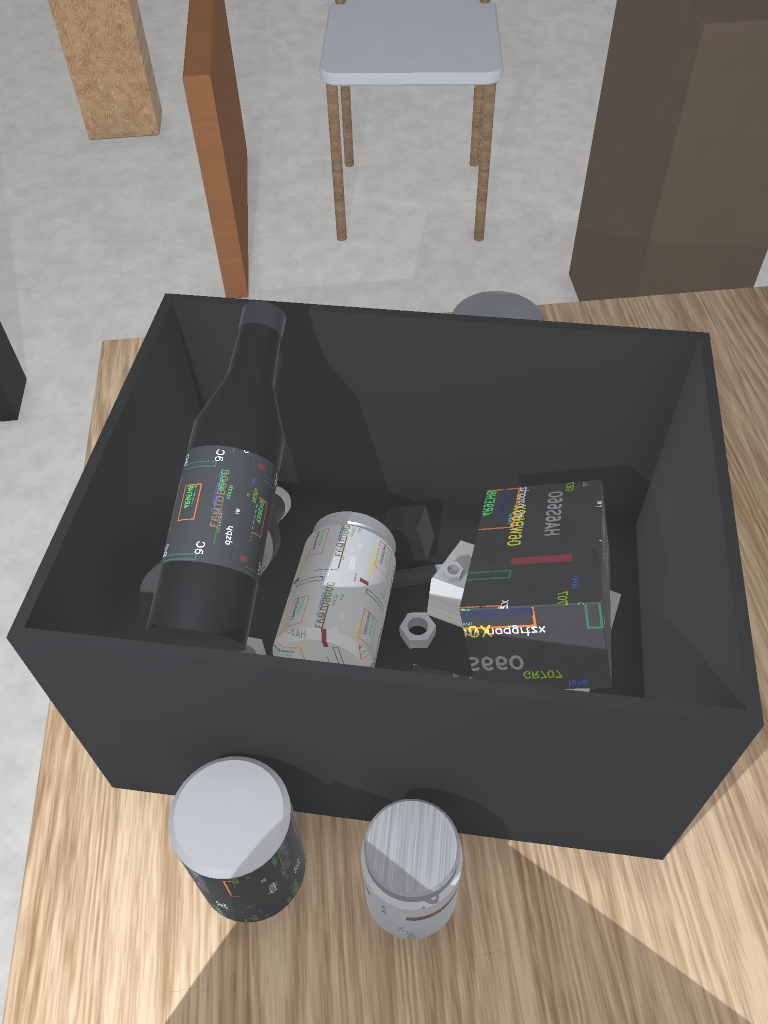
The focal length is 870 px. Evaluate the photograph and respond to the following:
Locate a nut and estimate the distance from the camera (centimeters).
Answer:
(417, 621), 72.1 centimeters

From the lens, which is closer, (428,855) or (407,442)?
(428,855)

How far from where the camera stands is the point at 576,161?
8.709ft

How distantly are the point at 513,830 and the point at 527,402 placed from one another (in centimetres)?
31.8

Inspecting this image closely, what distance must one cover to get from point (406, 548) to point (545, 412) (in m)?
0.162

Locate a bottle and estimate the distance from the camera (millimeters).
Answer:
(225, 499), 525 millimeters

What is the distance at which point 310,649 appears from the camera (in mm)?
623

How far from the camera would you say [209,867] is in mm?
506

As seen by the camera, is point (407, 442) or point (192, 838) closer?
point (192, 838)

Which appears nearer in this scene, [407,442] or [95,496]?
[95,496]

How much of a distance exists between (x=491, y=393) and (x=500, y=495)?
0.272ft

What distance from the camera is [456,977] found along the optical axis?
0.567 m

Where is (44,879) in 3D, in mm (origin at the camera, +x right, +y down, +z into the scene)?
(-237, 256, 610)

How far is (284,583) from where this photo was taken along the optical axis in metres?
0.755

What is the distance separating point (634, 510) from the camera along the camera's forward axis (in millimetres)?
771

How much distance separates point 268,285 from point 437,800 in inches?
76.06

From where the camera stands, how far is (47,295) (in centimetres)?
230.1

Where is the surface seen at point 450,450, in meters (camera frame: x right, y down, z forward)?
(0.057, -0.052, 0.743)

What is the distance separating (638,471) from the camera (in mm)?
731
